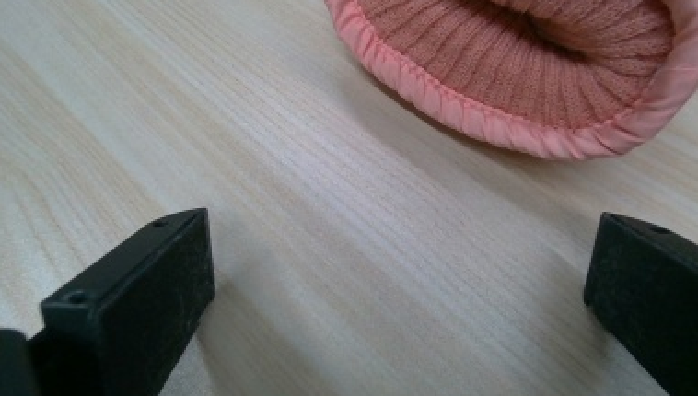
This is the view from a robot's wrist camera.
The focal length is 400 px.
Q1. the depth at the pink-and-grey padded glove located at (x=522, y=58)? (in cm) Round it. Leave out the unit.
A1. 10

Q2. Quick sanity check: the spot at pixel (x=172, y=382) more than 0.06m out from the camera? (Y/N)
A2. Y

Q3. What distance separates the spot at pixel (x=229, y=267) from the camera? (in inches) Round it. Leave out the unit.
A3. 4

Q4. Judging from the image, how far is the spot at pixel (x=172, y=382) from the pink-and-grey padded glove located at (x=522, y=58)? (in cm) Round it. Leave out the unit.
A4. 11

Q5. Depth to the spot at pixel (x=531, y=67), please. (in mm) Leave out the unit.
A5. 98

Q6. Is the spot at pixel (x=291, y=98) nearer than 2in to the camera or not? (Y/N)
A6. N

